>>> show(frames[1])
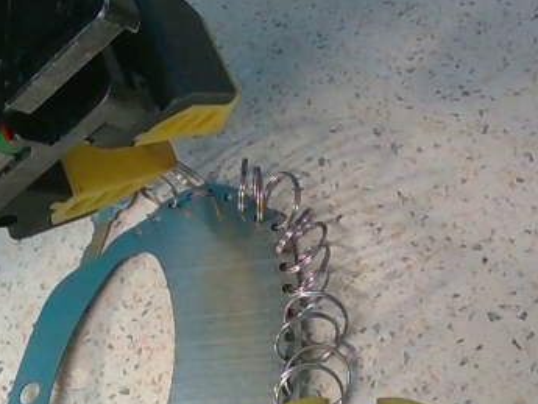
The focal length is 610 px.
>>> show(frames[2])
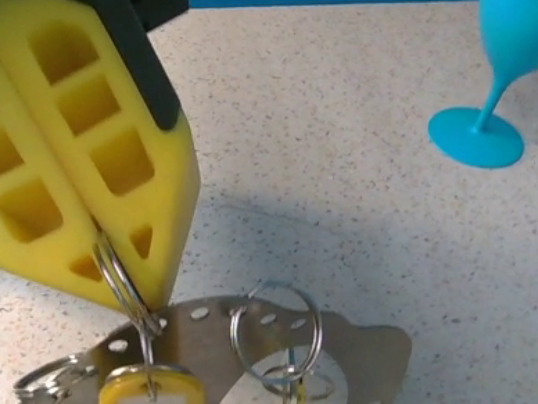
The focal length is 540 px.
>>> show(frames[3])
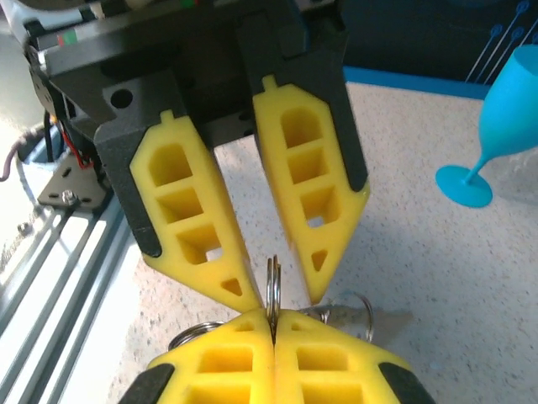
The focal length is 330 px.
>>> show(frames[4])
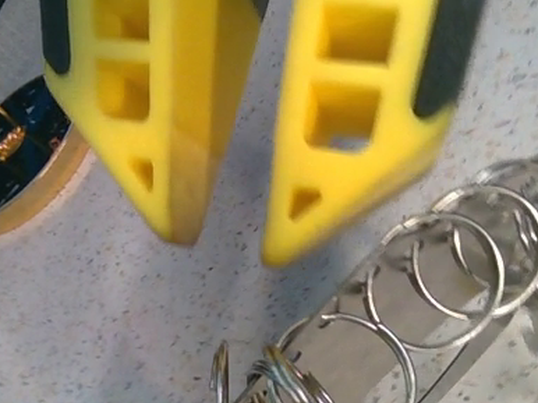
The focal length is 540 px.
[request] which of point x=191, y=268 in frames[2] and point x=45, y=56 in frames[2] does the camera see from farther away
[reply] Point x=191, y=268 in frames[2].
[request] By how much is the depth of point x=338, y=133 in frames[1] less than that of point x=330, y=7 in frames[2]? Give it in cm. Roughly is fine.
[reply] 34 cm.
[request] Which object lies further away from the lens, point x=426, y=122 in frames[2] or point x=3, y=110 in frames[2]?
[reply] Point x=426, y=122 in frames[2].
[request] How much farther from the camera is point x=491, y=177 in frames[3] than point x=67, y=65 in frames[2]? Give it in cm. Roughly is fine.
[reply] 35 cm.
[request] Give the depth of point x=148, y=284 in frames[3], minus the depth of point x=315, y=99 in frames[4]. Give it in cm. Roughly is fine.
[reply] 22 cm.
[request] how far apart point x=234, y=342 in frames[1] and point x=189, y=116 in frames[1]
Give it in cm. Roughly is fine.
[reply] 10 cm.
